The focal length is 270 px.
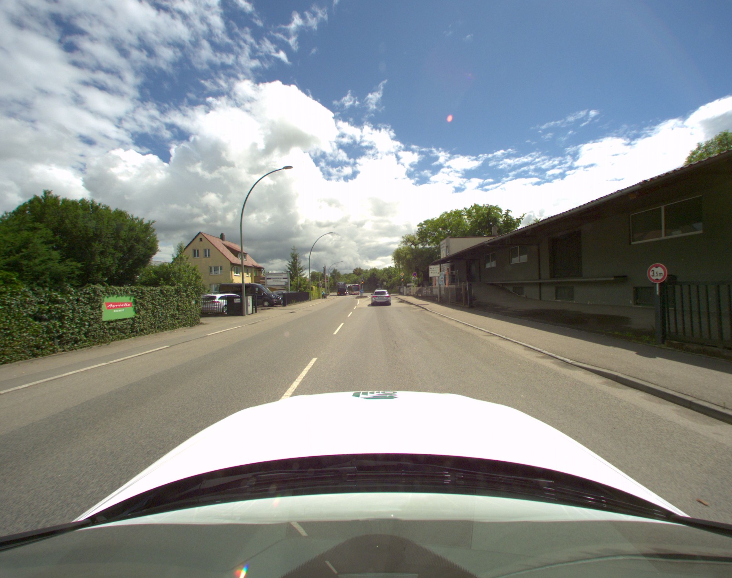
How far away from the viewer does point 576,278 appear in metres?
14.3

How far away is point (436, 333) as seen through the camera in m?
9.36

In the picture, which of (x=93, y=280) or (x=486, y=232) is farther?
(x=486, y=232)

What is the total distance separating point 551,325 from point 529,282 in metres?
10.6

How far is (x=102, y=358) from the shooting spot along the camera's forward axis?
7311 mm

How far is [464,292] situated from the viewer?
18.2 meters

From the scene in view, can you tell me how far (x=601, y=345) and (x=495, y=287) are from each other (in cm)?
1809

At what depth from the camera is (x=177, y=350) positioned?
7989 millimetres

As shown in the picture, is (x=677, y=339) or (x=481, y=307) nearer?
(x=677, y=339)

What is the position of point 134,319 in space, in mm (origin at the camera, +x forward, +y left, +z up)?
(9990, 8651, -1175)

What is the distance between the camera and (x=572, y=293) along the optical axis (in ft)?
50.8

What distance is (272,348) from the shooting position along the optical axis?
24.4 feet

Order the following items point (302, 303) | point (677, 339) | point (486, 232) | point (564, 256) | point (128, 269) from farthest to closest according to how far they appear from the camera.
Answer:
point (486, 232) → point (302, 303) → point (564, 256) → point (128, 269) → point (677, 339)

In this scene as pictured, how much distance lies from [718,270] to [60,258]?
19.9 meters

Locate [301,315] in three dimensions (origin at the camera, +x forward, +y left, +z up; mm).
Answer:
(18180, 4625, -1865)

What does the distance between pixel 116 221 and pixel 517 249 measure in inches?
920

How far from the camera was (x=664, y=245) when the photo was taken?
1046cm

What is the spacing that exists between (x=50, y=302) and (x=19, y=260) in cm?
125

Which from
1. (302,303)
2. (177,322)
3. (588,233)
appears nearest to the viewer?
(177,322)

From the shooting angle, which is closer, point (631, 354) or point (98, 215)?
point (631, 354)

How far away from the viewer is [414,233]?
56547 mm

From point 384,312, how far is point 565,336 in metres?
11.5

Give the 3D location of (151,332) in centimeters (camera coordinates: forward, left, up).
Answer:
(1071, 860, -173)
